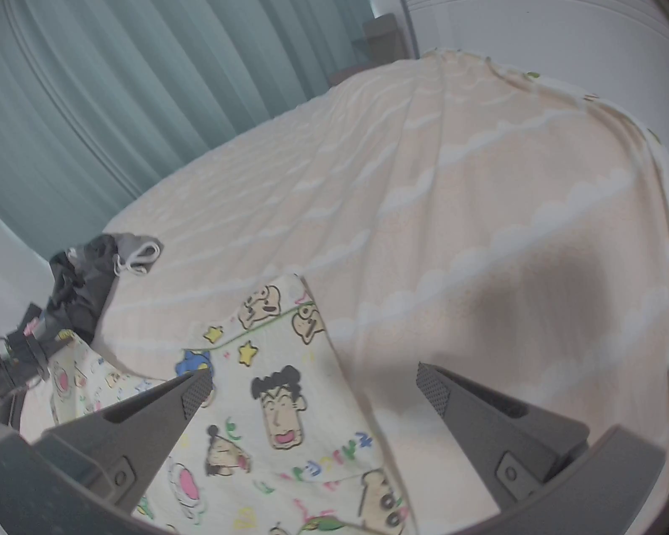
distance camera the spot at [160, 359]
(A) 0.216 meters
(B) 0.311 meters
A
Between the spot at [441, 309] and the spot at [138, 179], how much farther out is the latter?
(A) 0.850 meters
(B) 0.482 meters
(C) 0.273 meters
A
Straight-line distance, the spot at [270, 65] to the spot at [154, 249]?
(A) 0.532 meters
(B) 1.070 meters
B
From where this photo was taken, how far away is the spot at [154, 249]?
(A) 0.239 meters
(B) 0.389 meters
B
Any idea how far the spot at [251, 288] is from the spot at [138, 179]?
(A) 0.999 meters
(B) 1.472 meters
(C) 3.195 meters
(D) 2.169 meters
B
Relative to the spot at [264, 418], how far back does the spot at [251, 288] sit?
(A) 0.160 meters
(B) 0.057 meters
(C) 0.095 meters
C
